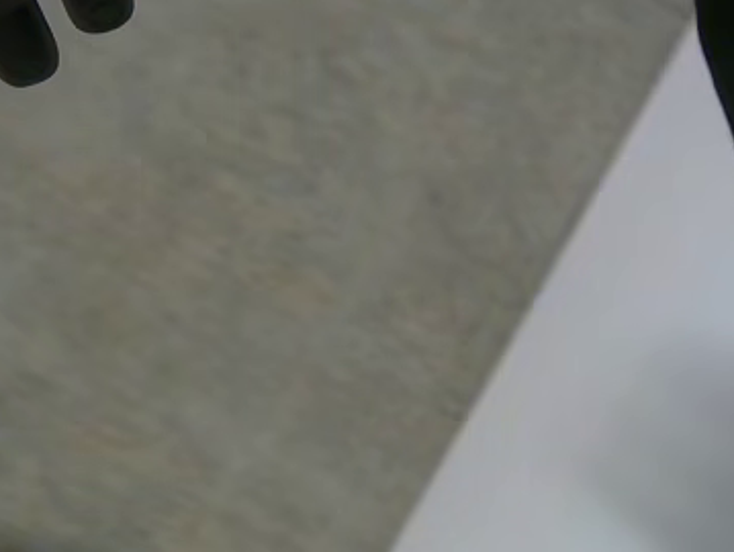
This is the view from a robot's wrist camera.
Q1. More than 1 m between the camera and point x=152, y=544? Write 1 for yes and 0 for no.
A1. 0

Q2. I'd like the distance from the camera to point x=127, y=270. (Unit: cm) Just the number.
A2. 53.7

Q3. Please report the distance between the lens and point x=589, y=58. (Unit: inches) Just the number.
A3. 22.1

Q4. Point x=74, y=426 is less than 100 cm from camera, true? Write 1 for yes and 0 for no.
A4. 1

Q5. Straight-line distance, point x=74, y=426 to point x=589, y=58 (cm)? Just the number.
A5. 43.9

